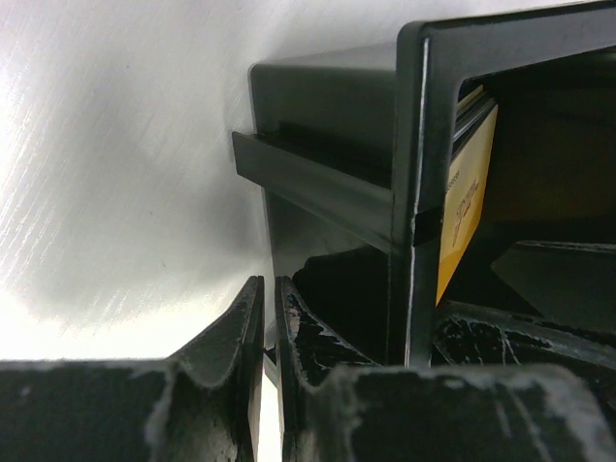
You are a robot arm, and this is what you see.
> From the camera, how far is the spot at pixel (x=287, y=131) in centimetres? Answer in a sentence.
The depth is 11.8 cm.
> From the camera, how far is the spot at pixel (x=436, y=195) in centimetres? Answer in a sentence.
The depth is 7.9 cm.
> From the camera, how far is the spot at pixel (x=615, y=19) in centimetres? Answer in a sentence.
The depth is 9.2 cm.
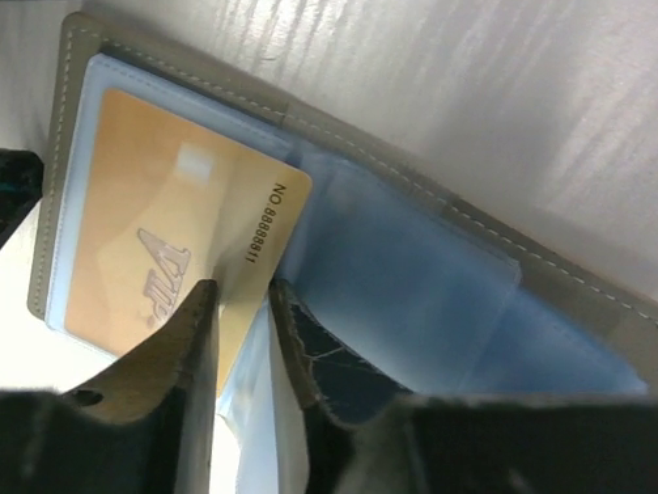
> From the camera, how far is the spot at pixel (x=444, y=209) in centimetres? Answer in a sentence.
The depth is 12.9 cm.
> From the camera, how far is the spot at pixel (x=648, y=50) in centimetres? Answer in a sentence.
The depth is 11.0 cm.
> From the camera, how far is the spot at pixel (x=306, y=379) in centimetres? Answer in a sentence.
The depth is 8.4 cm.
